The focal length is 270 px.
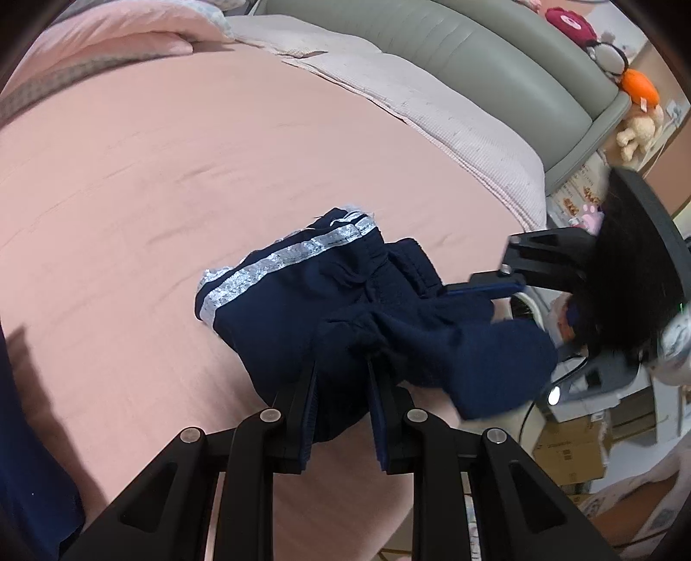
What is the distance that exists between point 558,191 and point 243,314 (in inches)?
37.95

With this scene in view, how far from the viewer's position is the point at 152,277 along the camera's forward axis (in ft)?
0.543

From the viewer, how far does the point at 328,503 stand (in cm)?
13.9

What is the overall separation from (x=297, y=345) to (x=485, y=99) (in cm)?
93.9

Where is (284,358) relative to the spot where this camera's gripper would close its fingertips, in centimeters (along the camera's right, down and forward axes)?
(-2.9, -0.1, 0.1)

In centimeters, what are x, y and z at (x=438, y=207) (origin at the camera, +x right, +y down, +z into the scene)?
(14.1, -12.5, 36.0)

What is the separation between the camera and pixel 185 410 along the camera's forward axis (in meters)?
0.137

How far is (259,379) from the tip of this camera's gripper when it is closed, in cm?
4.5

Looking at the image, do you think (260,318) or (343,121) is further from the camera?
(343,121)

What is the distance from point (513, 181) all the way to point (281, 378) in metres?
0.579

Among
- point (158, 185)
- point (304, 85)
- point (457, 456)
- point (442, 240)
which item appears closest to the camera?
point (457, 456)

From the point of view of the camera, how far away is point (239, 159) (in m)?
0.257

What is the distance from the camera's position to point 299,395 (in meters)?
0.088

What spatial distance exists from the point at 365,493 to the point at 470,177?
562mm

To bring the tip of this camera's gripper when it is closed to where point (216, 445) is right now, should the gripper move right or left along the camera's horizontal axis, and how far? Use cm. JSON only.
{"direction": "left", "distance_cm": 3.8}

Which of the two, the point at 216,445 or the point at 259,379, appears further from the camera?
the point at 259,379

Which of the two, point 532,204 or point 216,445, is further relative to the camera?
point 532,204

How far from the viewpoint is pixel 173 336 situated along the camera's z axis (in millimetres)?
155

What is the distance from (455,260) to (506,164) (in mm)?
367

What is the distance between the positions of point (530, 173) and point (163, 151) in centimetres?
72.5

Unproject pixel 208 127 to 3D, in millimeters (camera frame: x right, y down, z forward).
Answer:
(-171, -212, 266)

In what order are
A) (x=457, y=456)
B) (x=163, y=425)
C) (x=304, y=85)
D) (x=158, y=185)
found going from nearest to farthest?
(x=457, y=456)
(x=163, y=425)
(x=158, y=185)
(x=304, y=85)

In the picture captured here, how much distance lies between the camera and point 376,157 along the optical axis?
36.3cm

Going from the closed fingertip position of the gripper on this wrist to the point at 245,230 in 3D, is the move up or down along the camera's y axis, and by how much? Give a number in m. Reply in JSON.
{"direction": "up", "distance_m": 0.088}

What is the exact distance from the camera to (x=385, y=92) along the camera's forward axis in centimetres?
49.1

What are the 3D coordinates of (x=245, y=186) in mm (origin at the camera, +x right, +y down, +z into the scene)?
(-96, -106, 241)

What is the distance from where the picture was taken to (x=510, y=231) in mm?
430
